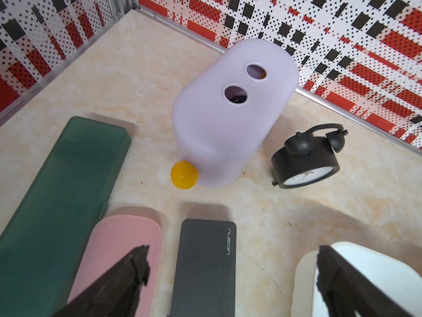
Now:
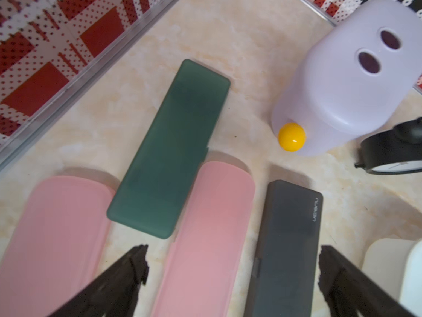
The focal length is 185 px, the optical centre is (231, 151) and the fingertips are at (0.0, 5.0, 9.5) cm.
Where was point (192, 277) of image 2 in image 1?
out of view
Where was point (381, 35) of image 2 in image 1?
[247, 69]
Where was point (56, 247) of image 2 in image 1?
out of view
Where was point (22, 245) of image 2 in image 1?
out of view
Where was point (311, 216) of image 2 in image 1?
[224, 250]
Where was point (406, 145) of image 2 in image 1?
[299, 158]
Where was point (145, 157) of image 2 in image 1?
[17, 233]
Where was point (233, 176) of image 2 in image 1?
[134, 228]
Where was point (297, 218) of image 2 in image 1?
[210, 255]
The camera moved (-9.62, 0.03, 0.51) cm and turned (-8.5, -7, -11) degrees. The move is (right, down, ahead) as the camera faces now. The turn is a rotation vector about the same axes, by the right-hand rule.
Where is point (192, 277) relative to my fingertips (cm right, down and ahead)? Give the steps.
Same point in image 1: out of view, so can't triangulate
Depth ~ 20.9 cm
Right of the camera ~ -4.4 cm
Down from the camera ~ 13.3 cm
Offset = (right, down, depth) - fingertips = (-4.4, 13.3, 20.9) - (0.0, 5.0, 9.5) = (-4.4, 8.3, 11.4) cm
Between the fingers? no
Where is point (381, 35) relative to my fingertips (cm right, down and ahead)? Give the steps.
Same point in image 1: (247, 69)
Lens distortion: small
With the camera's turn undone = (247, 69) rotated by (8.5, 7, 11) degrees = (292, 39)
Shift in x = 292 - 381 = -89 px
Pixels from centre = 292 - 231 = 61 px
Depth = (focal length * move right - pixels from centre * move ahead) / shift = (185 * (-9.62) - 61 * 0.51) / (-89) = (-1779.7 - 31.11) / (-89) = -1810.81 / (-89) = 20.3 cm
Right of the camera ~ 16.5 cm
Down from the camera ~ -12.0 cm
Offset = (right, down, depth) - fingertips = (16.5, -12.0, 20.3) - (0.0, 5.0, 9.5) = (16.5, -17.0, 10.8) cm
Between the fingers? no
